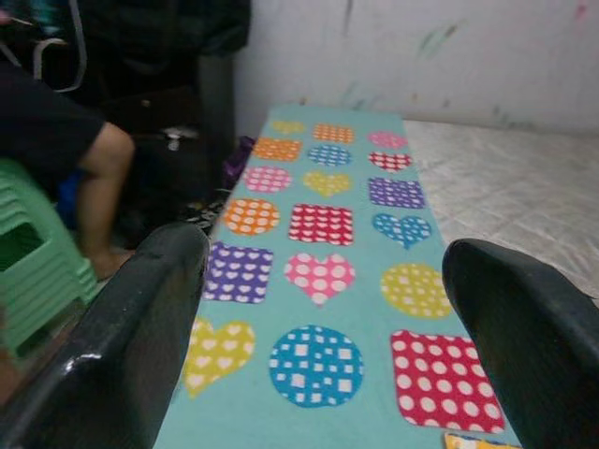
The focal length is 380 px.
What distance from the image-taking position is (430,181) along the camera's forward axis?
102.7 cm

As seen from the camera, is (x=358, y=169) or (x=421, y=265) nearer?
(x=421, y=265)

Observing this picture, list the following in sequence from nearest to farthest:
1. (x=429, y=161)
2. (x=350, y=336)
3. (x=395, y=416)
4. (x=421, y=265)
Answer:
(x=395, y=416)
(x=350, y=336)
(x=421, y=265)
(x=429, y=161)

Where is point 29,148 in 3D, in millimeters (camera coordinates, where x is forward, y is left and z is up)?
(827, 594, 170)

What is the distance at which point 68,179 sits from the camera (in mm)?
918

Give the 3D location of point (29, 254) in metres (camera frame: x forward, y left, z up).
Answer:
(0.856, 0.614, -0.065)

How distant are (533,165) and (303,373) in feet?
3.411

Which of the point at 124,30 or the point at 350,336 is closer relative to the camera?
the point at 350,336

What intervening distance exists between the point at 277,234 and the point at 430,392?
0.403 m

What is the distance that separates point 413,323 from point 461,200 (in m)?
0.464

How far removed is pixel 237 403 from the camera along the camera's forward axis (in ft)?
1.565

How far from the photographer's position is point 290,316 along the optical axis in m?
0.601

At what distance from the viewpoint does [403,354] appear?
0.556m

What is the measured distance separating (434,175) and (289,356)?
0.722 metres

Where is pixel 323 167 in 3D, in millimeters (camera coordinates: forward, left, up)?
(1031, -56, 157)

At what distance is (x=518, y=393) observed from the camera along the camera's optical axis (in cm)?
7.3

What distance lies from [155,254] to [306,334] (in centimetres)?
52.3

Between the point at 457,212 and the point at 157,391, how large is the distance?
3.021 ft

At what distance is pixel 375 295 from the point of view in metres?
0.654

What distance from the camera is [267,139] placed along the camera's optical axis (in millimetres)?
1146

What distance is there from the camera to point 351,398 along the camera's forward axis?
1.620 feet

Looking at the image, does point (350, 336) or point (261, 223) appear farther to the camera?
point (261, 223)

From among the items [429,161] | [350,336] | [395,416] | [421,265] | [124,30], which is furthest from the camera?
[429,161]
